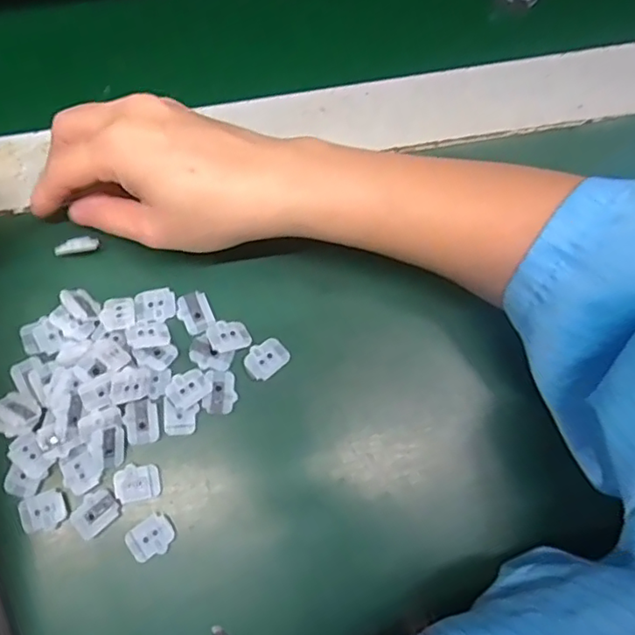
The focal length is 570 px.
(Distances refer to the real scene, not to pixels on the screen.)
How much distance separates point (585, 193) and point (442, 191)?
2.35 inches

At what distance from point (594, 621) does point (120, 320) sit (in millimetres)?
228

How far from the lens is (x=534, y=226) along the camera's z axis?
25.8 cm

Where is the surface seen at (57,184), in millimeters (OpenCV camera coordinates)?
(-123, -63, 256)

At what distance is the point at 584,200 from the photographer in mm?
255

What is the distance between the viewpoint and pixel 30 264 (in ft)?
0.975

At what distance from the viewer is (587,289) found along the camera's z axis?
252mm

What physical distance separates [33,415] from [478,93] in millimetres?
311

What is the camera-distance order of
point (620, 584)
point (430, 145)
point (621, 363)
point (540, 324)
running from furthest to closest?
point (430, 145)
point (540, 324)
point (621, 363)
point (620, 584)

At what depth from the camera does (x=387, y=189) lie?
10.07 inches

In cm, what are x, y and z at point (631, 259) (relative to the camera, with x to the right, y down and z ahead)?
(12.6, -2.4, 24.4)

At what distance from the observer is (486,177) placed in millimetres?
265

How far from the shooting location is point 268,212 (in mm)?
247

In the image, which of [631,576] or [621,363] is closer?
[631,576]

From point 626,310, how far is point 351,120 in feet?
0.591

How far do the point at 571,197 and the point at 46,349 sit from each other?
253mm

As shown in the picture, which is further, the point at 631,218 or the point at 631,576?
the point at 631,218

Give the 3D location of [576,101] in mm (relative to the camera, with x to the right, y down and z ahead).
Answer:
(153, -129, 357)

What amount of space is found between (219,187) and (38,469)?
6.20 inches

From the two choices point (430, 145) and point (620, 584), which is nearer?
point (620, 584)

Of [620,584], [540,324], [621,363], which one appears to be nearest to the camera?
[620,584]

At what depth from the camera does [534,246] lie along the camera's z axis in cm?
25.8

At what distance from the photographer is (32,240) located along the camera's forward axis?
29.9 cm
